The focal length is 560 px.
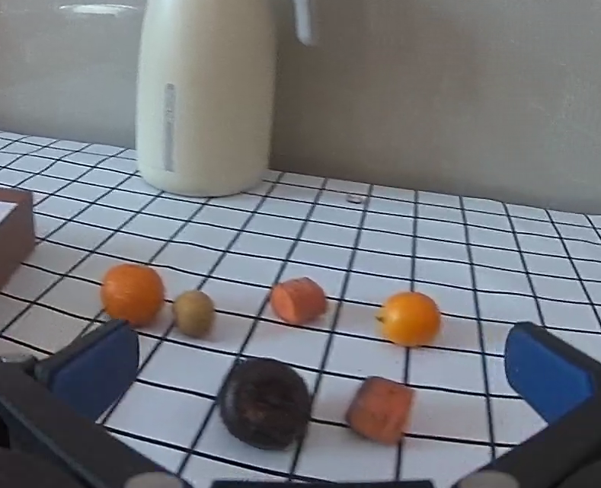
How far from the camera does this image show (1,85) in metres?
0.663

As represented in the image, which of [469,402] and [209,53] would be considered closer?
[469,402]

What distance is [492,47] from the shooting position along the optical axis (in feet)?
1.738

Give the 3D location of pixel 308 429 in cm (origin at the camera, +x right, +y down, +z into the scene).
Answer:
(0.3, 9.2, 27.0)

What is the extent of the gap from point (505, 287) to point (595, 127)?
10.03 inches

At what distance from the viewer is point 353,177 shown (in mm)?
613

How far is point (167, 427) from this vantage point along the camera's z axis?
26.1 cm

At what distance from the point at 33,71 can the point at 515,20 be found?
57.8 centimetres

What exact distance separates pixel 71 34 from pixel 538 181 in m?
0.568

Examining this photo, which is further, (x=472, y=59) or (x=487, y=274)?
(x=472, y=59)

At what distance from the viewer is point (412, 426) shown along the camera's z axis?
0.899 feet

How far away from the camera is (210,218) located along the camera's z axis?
1.581 ft

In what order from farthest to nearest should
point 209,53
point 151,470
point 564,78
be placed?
point 564,78 → point 209,53 → point 151,470

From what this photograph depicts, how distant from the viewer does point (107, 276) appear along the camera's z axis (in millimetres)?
326

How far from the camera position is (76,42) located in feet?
2.033

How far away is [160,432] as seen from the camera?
0.256 metres

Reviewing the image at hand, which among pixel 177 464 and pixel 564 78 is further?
pixel 564 78

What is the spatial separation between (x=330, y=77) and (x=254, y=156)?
128 mm

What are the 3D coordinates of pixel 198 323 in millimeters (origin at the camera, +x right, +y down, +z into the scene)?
(-58, 46, 321)

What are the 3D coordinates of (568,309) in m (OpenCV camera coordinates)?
(0.195, 0.051, 0.382)

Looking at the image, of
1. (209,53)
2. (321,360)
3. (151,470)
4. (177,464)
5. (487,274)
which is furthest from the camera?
(209,53)

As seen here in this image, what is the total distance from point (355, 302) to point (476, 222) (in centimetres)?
19.6
